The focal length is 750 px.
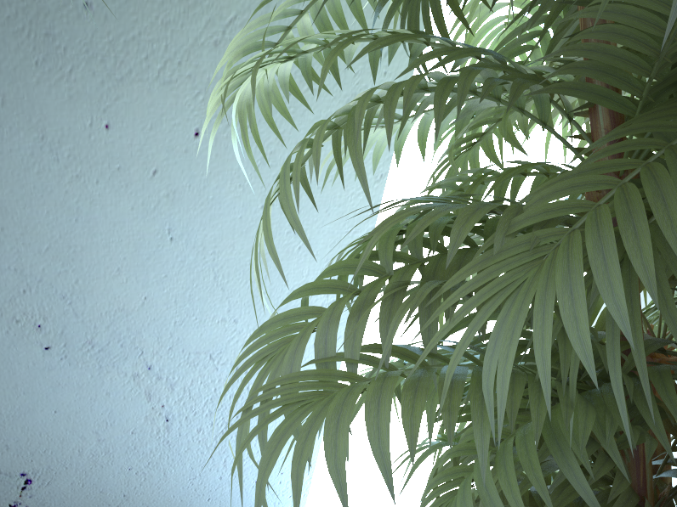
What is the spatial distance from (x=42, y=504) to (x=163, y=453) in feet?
1.21

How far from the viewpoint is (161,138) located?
56.2 inches

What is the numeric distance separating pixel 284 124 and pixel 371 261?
3.11 feet

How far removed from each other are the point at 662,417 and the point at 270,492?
184 cm

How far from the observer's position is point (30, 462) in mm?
1925

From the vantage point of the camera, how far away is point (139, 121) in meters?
1.39

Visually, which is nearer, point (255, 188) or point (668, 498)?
point (668, 498)

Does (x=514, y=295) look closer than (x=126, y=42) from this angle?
Yes

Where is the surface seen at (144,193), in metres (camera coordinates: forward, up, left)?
(1.50, 0.12, 0.38)

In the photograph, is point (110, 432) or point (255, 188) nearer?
point (255, 188)

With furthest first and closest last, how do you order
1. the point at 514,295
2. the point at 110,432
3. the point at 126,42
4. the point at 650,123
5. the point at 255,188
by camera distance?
the point at 110,432 → the point at 255,188 → the point at 126,42 → the point at 650,123 → the point at 514,295

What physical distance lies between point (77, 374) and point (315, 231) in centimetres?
66

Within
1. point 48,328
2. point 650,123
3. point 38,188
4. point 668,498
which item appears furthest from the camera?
point 48,328

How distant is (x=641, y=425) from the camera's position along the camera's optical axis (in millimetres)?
616

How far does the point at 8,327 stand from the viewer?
163 cm

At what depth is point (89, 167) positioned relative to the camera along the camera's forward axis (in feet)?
4.70

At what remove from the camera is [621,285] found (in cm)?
41

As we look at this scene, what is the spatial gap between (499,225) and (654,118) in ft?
0.46

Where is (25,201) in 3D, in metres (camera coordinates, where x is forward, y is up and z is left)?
(1.44, 0.10, 0.60)

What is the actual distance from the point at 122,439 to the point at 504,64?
1614mm

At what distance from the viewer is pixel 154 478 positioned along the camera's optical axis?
209cm

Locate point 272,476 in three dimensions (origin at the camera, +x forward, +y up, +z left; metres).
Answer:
(2.22, -0.66, 0.20)

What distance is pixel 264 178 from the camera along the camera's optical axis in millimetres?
1540
